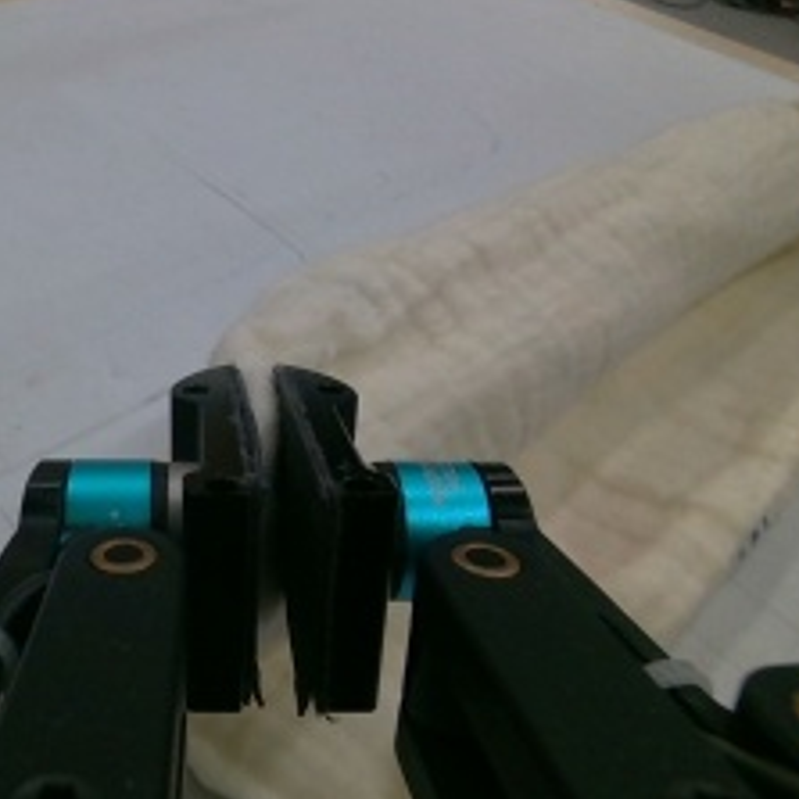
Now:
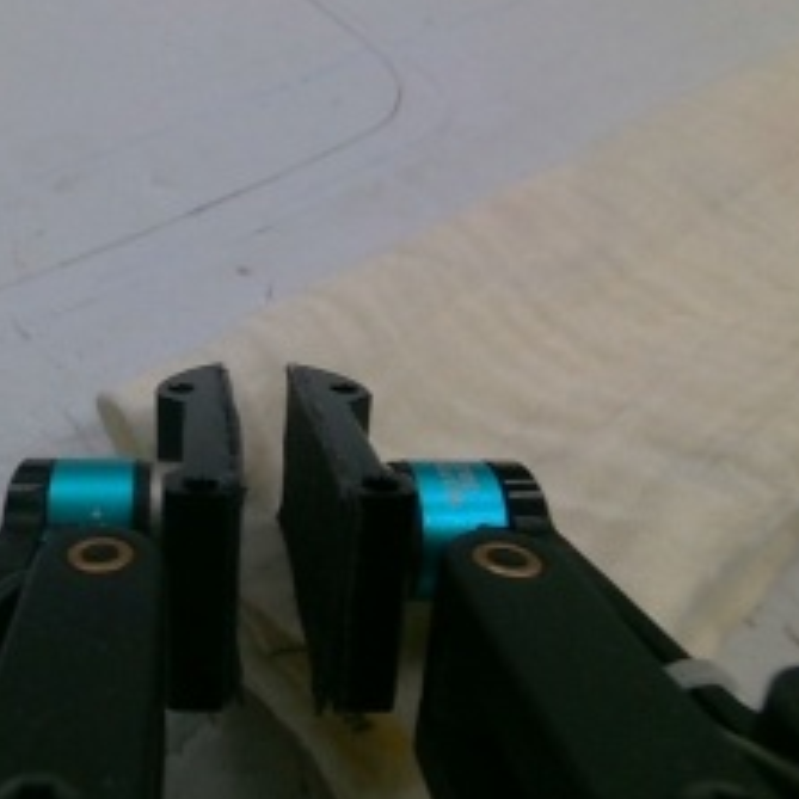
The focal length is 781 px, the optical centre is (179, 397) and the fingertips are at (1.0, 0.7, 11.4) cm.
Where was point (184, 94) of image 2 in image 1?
[132, 292]
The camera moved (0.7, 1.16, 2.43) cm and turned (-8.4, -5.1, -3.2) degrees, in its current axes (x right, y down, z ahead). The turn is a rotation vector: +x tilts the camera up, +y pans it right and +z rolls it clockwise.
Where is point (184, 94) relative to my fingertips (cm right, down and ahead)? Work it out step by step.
In image 1: (132, 292)
Lens distortion: small
Corrected for the turn = (132, 292) rotated by (8.4, 5.1, 3.2) degrees = (211, 172)
Disparity in y = 172 - 94 = 78 px
Pixels from centre = 172 - 397 = -225 px
Depth = (focal length * move down - pixels from centre * move ahead) / disparity = (781 * 1.16 - (-225) * 2.43) / 78 = (905.96 - (-546.75)) / 78 = 1452.71 / 78 = 18.6 cm
Right of the camera = (x - centre x) * depth / focal length = (184 - 179) * 18.6 / 781 = 0.1 cm
Down from the camera = (y - centre y) * depth / focal length = (94 - 397) * 18.6 / 781 = -7.2 cm
Offset = (right, down, depth) - fingertips = (0.1, -7.2, 18.6) - (1.0, 0.7, 11.4) = (-0.9, -7.9, 7.2) cm
If I closed now, would that point be between the fingertips? no
